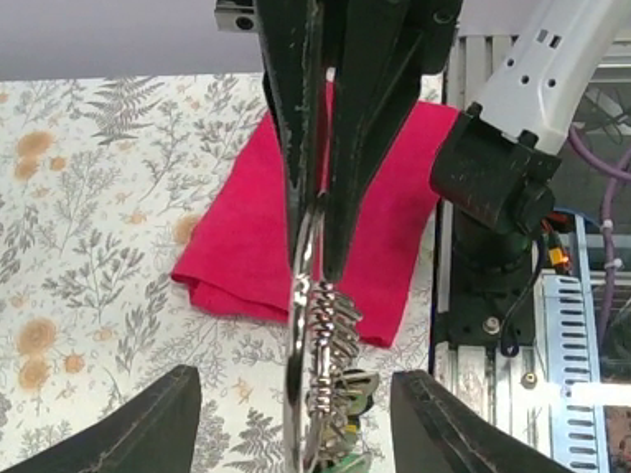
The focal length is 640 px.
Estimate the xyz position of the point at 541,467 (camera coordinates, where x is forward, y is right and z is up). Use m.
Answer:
(0.086, 0.031, -0.032)

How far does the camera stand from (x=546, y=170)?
18.60 inches

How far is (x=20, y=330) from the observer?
1.983 ft

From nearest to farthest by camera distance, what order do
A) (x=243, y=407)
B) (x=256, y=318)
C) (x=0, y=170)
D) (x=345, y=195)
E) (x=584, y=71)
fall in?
(x=345, y=195), (x=584, y=71), (x=243, y=407), (x=256, y=318), (x=0, y=170)

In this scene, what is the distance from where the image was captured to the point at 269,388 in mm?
531

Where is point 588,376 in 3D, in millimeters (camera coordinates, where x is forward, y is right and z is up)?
(501, 217, -111)

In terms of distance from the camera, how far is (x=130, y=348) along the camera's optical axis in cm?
57.4

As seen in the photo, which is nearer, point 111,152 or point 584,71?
point 584,71

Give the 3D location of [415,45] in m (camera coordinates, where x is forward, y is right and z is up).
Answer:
(0.196, 0.030, 0.056)

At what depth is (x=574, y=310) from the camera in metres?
0.540

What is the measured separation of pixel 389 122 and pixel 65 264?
52.6 cm

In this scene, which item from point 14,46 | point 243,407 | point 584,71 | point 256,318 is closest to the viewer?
point 584,71

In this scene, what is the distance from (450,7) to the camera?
0.195 metres

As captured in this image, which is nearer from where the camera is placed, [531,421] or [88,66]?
[531,421]

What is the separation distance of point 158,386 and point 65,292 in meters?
0.546

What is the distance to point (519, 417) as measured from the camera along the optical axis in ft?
1.597

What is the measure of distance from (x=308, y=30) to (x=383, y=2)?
19mm

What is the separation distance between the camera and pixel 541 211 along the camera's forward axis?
19.32 inches

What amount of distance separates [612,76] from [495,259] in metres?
0.318

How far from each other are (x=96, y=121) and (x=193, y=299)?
32.0 centimetres

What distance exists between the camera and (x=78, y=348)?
0.581m

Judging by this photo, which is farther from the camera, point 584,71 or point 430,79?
point 430,79

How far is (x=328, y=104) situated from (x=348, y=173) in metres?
0.022
